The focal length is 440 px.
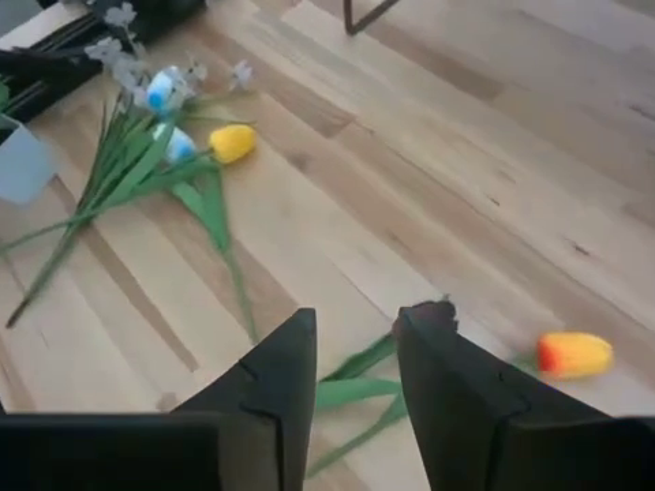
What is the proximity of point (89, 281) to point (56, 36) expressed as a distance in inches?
14.35

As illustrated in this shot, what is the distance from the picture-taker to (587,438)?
42mm

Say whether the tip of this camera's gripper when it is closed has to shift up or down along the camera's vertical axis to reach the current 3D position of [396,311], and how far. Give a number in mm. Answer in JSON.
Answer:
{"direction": "down", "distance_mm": 33}

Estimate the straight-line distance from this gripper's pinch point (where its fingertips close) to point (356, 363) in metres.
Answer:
0.234

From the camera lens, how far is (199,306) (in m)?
0.370

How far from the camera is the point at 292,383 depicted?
0.068 meters

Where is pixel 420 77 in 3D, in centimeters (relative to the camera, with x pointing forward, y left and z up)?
(45.7, -9.6, 17.3)

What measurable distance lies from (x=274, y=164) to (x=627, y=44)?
367 millimetres

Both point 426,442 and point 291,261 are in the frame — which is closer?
point 426,442

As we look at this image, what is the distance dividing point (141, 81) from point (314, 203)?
0.736 feet

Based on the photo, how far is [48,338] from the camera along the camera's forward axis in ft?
1.221

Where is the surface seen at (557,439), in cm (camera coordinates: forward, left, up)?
(4.7, -2.4, -2.0)

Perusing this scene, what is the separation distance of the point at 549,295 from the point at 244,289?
0.788 ft

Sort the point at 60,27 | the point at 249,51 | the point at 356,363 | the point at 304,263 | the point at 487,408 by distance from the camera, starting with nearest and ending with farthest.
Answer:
the point at 487,408 < the point at 356,363 < the point at 304,263 < the point at 249,51 < the point at 60,27

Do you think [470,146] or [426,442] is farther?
[470,146]

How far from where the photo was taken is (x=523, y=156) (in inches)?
15.71

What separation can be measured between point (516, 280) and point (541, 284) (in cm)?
1.8

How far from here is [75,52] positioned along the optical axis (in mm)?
502

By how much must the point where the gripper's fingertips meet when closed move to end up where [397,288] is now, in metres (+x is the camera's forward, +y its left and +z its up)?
(0.248, -0.048, -0.015)

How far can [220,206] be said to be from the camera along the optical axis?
406 mm

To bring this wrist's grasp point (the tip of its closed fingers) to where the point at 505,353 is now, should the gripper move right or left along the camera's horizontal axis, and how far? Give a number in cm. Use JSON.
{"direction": "right", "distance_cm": 12.2}

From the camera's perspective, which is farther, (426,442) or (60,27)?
(60,27)

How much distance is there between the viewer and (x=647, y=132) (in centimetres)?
39.4

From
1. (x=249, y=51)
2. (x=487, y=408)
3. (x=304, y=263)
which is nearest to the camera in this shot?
(x=487, y=408)

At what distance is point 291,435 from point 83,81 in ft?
1.898

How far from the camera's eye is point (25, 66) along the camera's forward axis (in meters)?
0.464

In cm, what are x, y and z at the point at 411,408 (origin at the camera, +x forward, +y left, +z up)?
(9.3, -1.8, -3.4)
